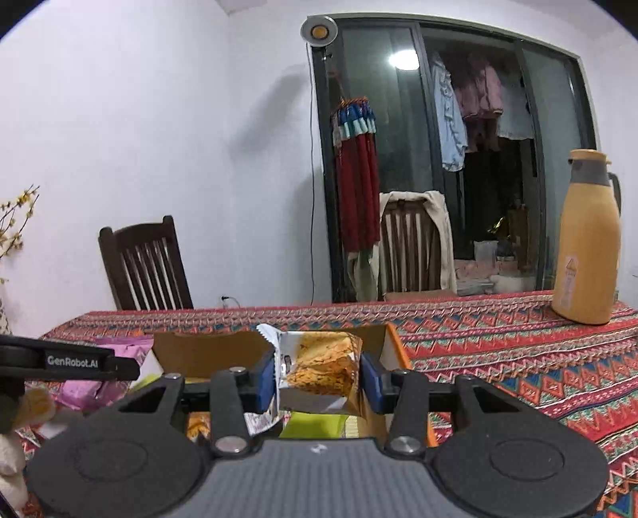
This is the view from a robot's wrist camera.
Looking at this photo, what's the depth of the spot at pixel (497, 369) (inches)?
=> 12.6
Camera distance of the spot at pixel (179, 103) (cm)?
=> 109.9
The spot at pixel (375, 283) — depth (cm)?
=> 149.4
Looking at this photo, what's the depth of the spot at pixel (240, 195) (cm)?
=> 176.8
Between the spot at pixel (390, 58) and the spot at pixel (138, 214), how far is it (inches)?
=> 74.6
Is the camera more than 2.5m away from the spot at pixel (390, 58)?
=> No
